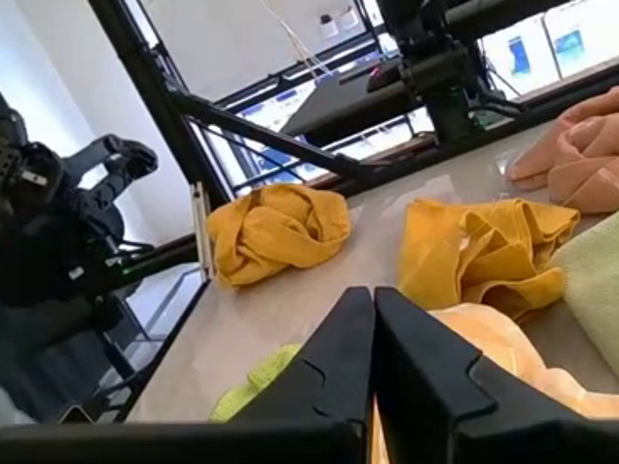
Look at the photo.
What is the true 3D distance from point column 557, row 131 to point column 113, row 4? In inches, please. 22.0in
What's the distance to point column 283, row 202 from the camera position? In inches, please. 25.2in
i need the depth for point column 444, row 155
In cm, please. 74.9cm
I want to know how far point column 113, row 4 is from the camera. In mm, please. 699mm
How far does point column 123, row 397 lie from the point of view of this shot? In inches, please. 21.3in
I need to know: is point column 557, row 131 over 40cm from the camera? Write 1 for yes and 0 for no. 1
